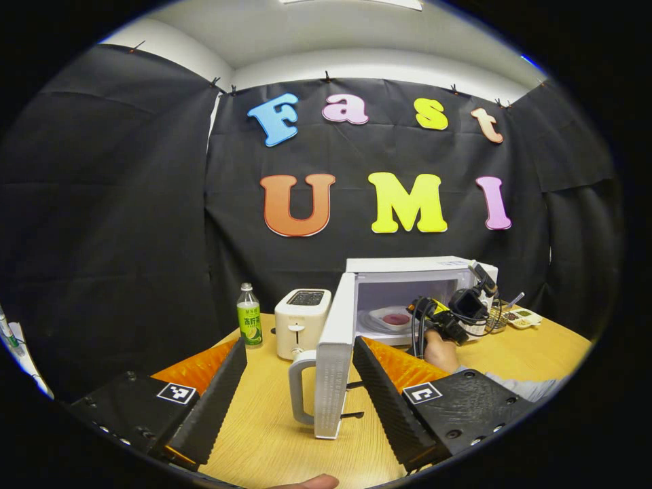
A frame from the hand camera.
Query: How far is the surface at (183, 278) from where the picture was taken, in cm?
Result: 67.2
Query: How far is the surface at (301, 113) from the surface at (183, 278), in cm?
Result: 97.6
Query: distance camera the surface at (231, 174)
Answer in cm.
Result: 82.3
